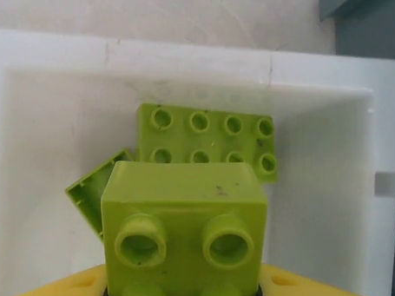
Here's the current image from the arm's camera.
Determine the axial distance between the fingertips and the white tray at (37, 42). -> Approx. 2.5 cm
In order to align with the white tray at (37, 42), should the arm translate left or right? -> Left
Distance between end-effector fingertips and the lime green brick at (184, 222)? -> Approx. 3.4 cm
